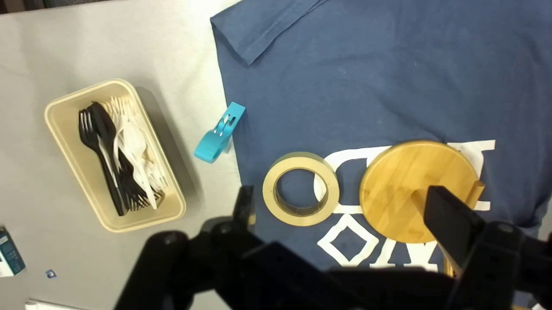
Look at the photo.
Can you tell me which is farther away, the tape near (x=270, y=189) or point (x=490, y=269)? the tape near (x=270, y=189)
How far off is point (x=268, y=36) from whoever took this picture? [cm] 41.1 centimetres
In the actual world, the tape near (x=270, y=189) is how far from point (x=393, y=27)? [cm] 27.6 centimetres
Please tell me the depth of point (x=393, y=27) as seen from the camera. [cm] 39.9 centimetres
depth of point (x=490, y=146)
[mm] 431 millimetres
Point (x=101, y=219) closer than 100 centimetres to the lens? yep
